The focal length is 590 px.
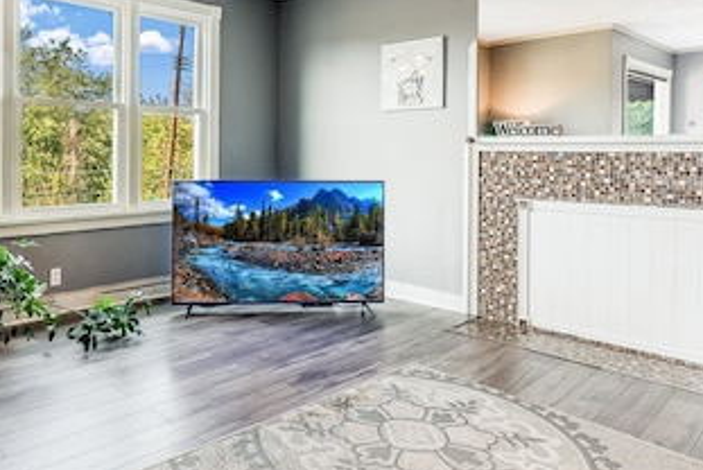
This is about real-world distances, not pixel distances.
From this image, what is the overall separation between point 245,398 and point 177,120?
251cm

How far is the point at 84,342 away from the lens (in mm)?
3258

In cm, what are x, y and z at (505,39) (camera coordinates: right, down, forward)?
(97, -129, 390)

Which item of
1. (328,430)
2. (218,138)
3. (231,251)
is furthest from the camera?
(218,138)

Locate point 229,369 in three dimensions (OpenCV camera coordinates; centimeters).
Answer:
(-65, 67, 307)

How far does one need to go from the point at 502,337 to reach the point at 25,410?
269cm

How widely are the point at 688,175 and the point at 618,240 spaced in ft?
1.67

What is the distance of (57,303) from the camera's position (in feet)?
12.0

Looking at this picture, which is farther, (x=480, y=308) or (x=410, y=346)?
(x=480, y=308)

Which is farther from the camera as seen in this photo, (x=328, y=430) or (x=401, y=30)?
(x=401, y=30)

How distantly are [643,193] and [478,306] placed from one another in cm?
126

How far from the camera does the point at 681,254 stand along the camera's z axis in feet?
11.6

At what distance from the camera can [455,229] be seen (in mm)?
4357

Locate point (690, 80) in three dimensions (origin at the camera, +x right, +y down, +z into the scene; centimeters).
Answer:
(175, -85, 338)

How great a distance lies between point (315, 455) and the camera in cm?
229

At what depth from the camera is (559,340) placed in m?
3.90

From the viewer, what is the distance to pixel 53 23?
3.51 meters

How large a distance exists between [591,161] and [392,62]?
156cm

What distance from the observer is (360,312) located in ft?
14.0

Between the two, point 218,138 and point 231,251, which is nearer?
point 231,251

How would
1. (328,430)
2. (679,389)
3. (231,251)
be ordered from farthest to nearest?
(231,251), (679,389), (328,430)

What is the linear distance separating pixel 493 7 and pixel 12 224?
134 inches

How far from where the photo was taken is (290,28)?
16.5 feet
